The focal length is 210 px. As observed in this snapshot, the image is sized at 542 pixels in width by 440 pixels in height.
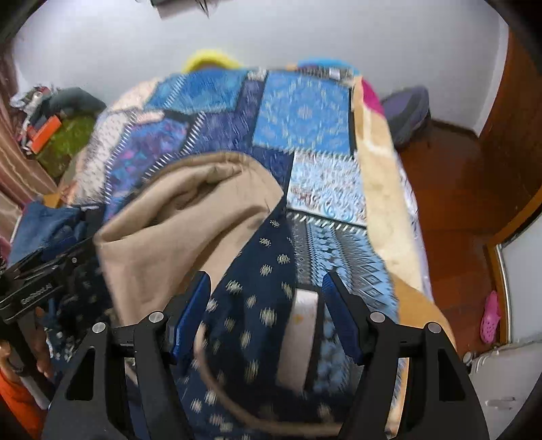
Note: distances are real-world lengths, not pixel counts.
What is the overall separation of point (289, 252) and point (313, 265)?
0.02 m

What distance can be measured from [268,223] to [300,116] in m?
0.30

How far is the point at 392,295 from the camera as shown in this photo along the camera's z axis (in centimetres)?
16.5

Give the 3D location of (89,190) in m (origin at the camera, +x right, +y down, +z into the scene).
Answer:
(-0.418, -0.081, 0.366)

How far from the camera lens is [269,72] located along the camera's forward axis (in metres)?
0.39

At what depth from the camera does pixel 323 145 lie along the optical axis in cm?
37.0

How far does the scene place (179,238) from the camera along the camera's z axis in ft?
0.52

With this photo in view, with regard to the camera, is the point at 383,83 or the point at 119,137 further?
the point at 383,83

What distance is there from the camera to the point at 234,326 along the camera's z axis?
0.398 ft

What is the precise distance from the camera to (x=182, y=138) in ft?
1.23

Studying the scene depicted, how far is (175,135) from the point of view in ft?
1.22

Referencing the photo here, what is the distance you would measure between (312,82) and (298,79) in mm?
32

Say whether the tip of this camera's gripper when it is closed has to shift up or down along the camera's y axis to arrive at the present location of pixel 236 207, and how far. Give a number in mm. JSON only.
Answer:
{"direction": "up", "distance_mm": 53}

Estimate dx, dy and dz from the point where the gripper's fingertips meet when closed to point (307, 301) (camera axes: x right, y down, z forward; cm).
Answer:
(3.2, 2.2, 2.1)

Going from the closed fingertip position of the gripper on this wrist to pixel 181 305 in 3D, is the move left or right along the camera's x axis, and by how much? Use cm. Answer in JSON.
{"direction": "left", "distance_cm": 3.7}

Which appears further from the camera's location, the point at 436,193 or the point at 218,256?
the point at 436,193

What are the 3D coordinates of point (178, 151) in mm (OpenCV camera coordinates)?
(-165, -142, 364)

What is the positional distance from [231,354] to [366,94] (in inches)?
22.41

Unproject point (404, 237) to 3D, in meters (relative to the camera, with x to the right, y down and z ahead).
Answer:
(0.222, 0.021, 0.278)

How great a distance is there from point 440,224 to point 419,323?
2.975ft

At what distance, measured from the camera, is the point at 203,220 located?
178mm

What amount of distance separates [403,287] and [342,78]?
46.7 centimetres

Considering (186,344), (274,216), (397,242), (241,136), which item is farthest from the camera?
(241,136)

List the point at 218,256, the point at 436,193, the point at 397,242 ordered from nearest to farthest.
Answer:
the point at 218,256, the point at 397,242, the point at 436,193

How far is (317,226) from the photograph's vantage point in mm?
256

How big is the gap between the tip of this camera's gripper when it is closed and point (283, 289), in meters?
0.02
